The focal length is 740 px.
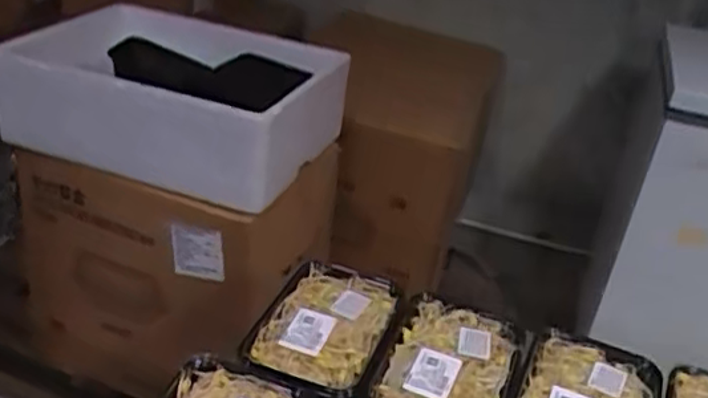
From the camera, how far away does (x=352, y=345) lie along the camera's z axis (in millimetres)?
719

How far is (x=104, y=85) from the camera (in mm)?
1304

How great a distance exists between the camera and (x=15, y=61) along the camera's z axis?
4.273 ft

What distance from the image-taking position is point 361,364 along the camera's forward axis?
70.9cm

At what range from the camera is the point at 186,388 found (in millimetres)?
651

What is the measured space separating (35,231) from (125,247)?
229mm

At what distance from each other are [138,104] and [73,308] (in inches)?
18.17

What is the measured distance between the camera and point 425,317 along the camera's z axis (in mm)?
780

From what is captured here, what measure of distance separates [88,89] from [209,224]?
12.87 inches

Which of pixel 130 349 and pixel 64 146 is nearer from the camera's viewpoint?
pixel 64 146

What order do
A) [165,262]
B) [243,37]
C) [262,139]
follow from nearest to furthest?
[262,139] < [165,262] < [243,37]

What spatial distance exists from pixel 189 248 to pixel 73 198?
10.52 inches

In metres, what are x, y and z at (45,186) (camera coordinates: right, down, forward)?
(-0.594, -0.024, 1.414)

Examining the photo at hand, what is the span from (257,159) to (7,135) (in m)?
0.505

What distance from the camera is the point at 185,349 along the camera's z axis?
1.411 meters

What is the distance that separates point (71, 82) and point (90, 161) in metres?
0.143

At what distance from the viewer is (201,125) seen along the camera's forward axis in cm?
125.1

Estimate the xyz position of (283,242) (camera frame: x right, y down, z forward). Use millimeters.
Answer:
(-129, 79, 1352)

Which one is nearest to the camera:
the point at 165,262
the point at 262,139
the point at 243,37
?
the point at 262,139

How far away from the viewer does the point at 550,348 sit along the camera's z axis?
0.762m

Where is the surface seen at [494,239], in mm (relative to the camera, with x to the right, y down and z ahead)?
(494, 142, 2627)

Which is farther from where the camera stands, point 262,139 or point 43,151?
point 43,151

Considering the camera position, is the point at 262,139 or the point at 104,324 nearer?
the point at 262,139
